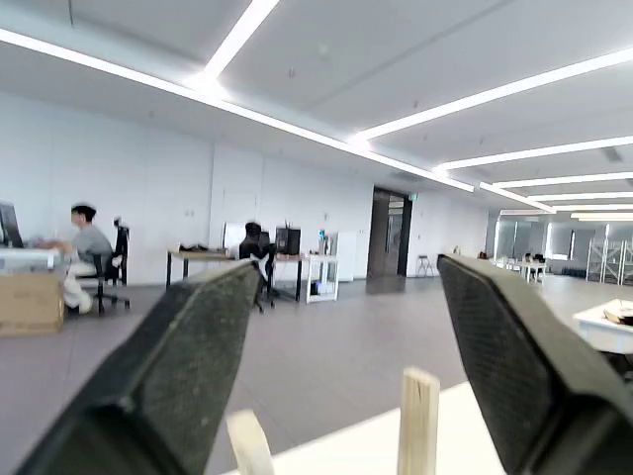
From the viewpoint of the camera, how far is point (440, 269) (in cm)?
9.3

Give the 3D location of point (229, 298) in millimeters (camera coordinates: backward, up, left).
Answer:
(-78, -12, 26)

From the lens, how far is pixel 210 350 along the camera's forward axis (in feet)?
0.223

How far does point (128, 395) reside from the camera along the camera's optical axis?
48 mm

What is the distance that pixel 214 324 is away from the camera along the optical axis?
0.070 meters

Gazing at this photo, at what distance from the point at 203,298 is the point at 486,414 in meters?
0.071

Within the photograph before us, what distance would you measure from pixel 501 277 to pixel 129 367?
7.9cm

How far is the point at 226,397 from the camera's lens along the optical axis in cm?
7.9

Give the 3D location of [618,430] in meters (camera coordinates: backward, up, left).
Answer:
(-0.042, -0.026, -0.042)

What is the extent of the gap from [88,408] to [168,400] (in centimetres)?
1.2

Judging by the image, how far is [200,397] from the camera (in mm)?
64

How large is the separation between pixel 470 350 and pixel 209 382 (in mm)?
63

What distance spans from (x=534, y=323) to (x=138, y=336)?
3.06 inches

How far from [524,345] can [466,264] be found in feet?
0.087

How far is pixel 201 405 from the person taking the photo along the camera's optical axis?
0.212 feet

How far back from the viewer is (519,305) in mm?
62

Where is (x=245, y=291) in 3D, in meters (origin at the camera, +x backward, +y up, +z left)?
(-0.088, -0.011, 0.024)

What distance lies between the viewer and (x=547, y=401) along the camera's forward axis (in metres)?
0.051
